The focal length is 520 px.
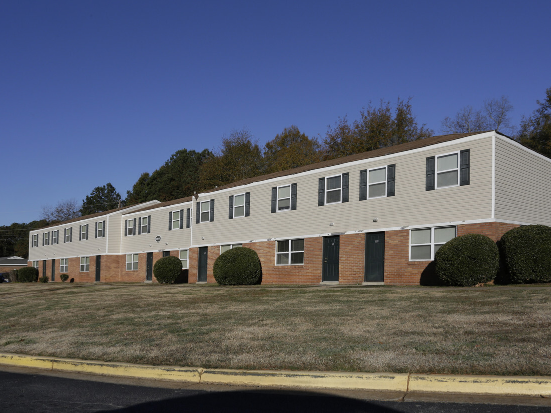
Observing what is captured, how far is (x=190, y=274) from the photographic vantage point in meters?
33.8

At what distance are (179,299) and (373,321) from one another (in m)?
9.91

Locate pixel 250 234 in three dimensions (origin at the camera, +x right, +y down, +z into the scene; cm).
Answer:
(-141, 158, 2884)

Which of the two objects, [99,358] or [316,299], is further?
[316,299]

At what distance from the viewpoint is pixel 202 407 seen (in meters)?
6.11

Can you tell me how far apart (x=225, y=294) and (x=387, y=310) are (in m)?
9.06

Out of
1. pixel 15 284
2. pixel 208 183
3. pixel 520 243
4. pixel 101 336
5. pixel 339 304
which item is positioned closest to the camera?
pixel 101 336

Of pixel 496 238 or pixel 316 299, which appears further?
pixel 496 238

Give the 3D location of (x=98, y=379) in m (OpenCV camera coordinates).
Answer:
(-2.72, 2.66, 8.01)

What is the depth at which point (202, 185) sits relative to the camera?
2490 inches

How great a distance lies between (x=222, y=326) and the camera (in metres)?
11.1

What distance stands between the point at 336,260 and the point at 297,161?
3295cm

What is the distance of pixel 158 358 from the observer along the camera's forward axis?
8.47 metres

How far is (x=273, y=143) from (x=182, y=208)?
33.4 m

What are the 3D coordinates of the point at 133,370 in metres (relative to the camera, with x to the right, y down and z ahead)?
(-2.21, 2.55, 8.08)

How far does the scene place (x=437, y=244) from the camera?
64.9 ft

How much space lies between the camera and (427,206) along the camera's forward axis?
2009 centimetres

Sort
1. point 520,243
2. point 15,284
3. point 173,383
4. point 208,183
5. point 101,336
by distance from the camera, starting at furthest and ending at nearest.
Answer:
point 208,183
point 15,284
point 520,243
point 101,336
point 173,383

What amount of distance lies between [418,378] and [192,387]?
3.06 m

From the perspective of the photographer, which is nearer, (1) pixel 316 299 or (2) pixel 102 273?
(1) pixel 316 299

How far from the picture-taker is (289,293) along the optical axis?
18338 mm

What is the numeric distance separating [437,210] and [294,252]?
8.34 m

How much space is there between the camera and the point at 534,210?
20908 millimetres
